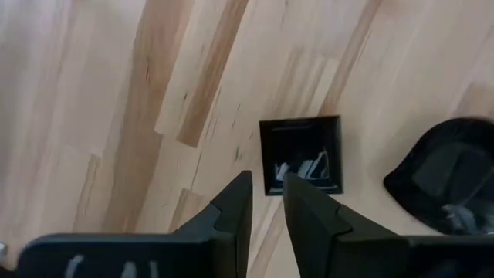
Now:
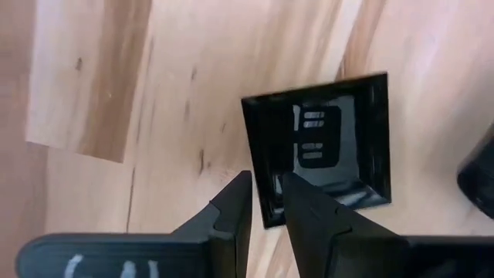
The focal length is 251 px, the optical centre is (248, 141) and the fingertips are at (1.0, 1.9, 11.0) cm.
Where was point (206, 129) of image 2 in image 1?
[241, 136]
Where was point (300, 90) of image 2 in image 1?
[294, 120]
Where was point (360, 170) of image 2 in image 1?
[330, 172]
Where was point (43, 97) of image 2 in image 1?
[166, 110]
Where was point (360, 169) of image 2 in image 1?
[330, 171]
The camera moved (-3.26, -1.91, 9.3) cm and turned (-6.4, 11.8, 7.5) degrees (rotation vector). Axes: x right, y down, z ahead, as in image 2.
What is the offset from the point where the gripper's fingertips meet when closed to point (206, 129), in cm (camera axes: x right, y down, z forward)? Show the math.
In image 1: (241, 136)
Lens distortion: small
Corrected for the turn = (241, 136) rotated by (6.4, -11.8, -7.5) degrees = (186, 112)
Shift in x = 186 - 206 = -20 px
Pixels from centre = 186 - 248 = -62 px
Depth = (focal length · move right - pixels from centre · move ahead) / shift = (251 · (-3.26) - (-62) · 9.3) / (-20) = (-818.26 - (-576.6)) / (-20) = -241.66 / (-20) = 12.1 cm
Right of the camera = (x - centre x) · depth / focal length = (206 - 248) · 12.1 / 251 = -2.0 cm
Down from the camera = (y - centre y) · depth / focal length = (129 - 141) · 12.1 / 251 = -0.6 cm
Offset = (right, down, depth) - fingertips = (-2.0, -0.6, 12.1) - (1.0, 1.9, 11.0) = (-3.0, -2.5, 1.1) cm
If I closed now, would that point be between the fingertips? no
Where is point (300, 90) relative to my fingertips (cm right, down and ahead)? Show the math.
In image 1: (294, 120)
Lens distortion: small
Corrected for the turn = (294, 120) rotated by (6.4, -11.8, -7.5) degrees = (237, 89)
Shift in x = 237 - 300 = -63 px
Pixels from centre = 237 - 248 = -11 px
Depth = (focal length · move right - pixels from centre · move ahead) / shift = (251 · (-3.26) - (-11) · 9.3) / (-63) = (-818.26 - (-102.3)) / (-63) = -715.96 / (-63) = 11.4 cm
Right of the camera = (x - centre x) · depth / focal length = (300 - 248) · 11.4 / 251 = 2.4 cm
Down from the camera = (y - centre y) · depth / focal length = (90 - 141) · 11.4 / 251 = -2.3 cm
Offset = (right, down, depth) - fingertips = (2.4, -2.3, 11.4) - (1.0, 1.9, 11.0) = (1.4, -4.2, 0.4) cm
If I closed now, would that point be between the fingertips? no
